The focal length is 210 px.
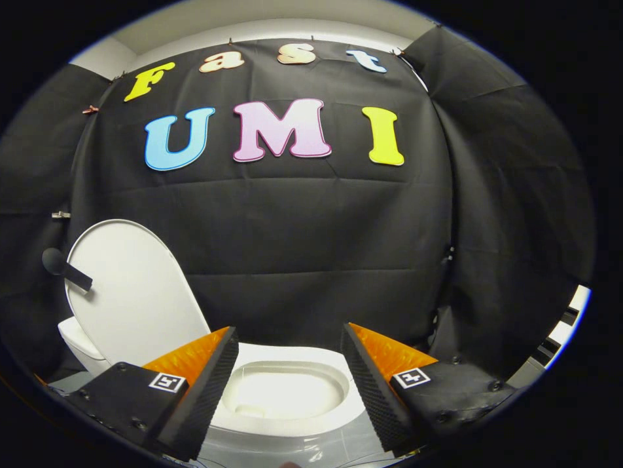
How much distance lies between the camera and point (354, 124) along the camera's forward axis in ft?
2.444

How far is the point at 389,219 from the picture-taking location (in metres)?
0.792

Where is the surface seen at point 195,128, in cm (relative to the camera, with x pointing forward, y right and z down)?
(66.4, -44.1, -48.9)

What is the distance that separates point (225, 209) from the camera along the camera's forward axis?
27.83 inches

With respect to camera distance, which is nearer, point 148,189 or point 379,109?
point 148,189

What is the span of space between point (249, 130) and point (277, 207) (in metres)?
0.362

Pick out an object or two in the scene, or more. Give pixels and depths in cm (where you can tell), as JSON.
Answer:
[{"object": "cloth", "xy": [322, 248], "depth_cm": 76.6}, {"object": "open bowl", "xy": [284, 392], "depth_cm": 42.9}, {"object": "dark handle", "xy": [69, 271]}]

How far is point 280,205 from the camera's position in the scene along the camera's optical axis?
734 mm

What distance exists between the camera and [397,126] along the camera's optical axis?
0.767 meters

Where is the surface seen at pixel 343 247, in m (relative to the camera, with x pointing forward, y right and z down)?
(0.776, 0.117, 0.055)

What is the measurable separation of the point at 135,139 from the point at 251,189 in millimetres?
639

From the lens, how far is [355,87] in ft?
2.401

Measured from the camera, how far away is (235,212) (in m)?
0.713

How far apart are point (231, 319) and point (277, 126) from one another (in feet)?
2.850

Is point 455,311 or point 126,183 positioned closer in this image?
point 126,183

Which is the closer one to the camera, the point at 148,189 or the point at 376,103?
the point at 148,189

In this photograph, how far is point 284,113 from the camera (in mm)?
709

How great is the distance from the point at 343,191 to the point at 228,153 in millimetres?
453
